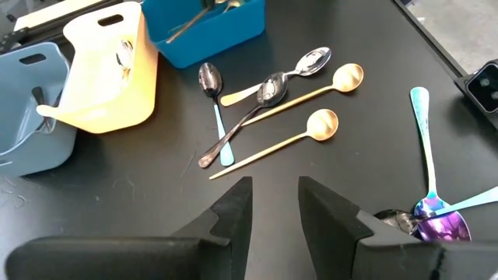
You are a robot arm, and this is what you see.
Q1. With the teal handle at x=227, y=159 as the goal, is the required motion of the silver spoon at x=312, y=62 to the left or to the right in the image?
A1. left

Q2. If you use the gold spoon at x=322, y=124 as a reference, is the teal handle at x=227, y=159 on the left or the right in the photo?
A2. left

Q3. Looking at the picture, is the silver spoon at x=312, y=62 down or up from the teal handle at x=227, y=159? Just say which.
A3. up

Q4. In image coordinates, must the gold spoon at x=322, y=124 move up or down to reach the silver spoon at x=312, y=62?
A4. up

